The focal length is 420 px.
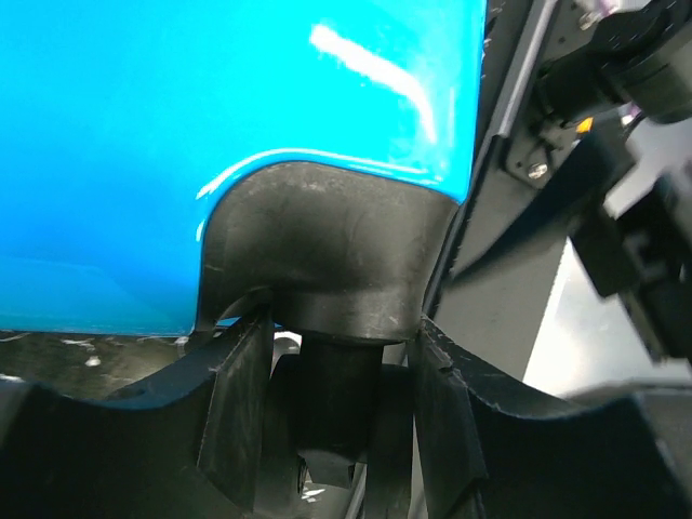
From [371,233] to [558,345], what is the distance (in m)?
0.40

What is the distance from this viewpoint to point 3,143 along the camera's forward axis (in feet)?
0.30

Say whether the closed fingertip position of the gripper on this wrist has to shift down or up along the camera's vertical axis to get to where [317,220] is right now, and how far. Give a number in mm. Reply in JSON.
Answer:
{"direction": "up", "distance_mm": 30}

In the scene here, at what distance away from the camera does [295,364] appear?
0.13 metres

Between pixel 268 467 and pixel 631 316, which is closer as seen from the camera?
pixel 268 467

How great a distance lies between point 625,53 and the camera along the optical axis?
305mm

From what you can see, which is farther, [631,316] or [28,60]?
[631,316]

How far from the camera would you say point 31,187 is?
9.5cm

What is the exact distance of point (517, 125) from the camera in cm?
40.0

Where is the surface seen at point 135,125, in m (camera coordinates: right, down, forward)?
(-0.049, -0.032, 0.096)

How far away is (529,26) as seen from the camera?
0.42m

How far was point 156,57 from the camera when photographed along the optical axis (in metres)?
0.09

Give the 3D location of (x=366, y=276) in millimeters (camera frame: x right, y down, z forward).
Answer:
(5, 3, 107)

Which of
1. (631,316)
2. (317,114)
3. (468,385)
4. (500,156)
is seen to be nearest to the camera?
(468,385)

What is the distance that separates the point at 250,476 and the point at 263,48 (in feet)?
0.33

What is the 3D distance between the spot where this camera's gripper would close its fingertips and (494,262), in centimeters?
10.7

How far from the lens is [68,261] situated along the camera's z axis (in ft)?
0.34

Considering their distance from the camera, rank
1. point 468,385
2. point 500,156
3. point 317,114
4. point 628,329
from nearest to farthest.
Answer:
point 468,385 < point 317,114 < point 500,156 < point 628,329

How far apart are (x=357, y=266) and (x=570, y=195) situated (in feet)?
0.40

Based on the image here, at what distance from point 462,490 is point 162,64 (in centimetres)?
10.7

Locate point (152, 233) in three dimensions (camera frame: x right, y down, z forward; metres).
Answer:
(-0.047, -0.007, 0.102)

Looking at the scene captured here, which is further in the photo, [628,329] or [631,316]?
[628,329]

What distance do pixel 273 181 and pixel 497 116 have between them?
0.37 metres

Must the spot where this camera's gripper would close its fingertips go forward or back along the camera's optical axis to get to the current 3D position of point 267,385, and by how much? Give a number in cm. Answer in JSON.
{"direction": "back", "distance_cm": 2.9}

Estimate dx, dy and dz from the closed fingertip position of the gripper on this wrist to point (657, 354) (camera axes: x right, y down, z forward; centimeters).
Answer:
(15.7, 2.6, 5.8)

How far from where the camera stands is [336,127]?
102 millimetres

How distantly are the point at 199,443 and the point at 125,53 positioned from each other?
0.08 metres
